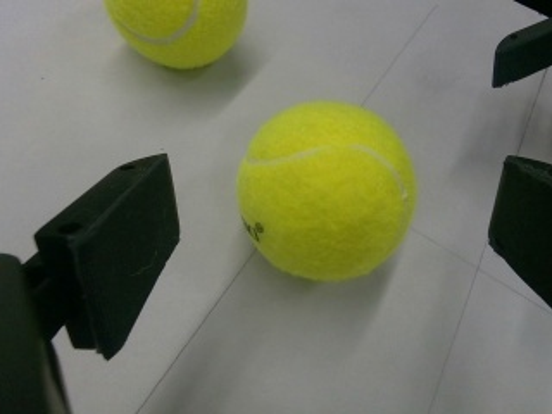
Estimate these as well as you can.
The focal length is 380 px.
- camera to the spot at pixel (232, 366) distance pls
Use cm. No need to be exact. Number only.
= 14
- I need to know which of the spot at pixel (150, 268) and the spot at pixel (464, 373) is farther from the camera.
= spot at pixel (464, 373)
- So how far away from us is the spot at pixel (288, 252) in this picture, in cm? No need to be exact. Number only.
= 12
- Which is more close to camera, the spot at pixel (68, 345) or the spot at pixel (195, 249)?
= spot at pixel (68, 345)
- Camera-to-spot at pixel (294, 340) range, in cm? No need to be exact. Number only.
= 15
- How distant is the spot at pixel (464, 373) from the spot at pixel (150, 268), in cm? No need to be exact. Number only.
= 13
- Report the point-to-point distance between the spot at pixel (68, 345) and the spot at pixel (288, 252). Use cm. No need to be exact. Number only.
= 8
